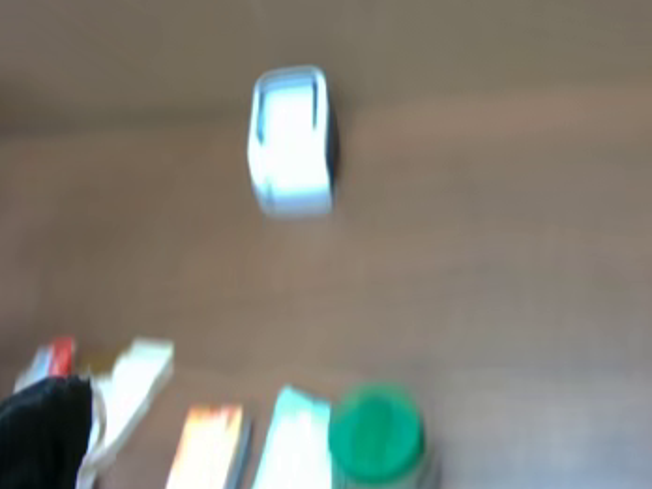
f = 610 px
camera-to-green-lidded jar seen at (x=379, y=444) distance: 40cm.
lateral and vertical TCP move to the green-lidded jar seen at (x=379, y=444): 0cm to the left / 25cm down.
